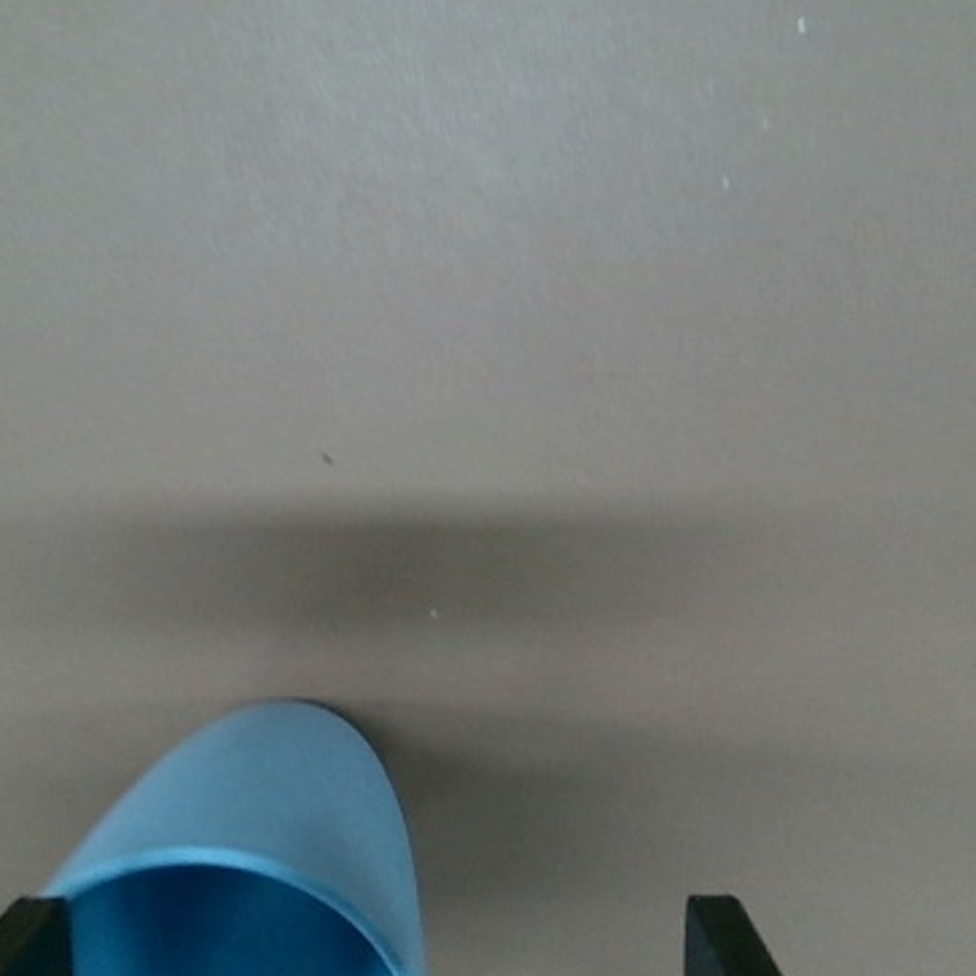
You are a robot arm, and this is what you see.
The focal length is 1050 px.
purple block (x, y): purple block not visible
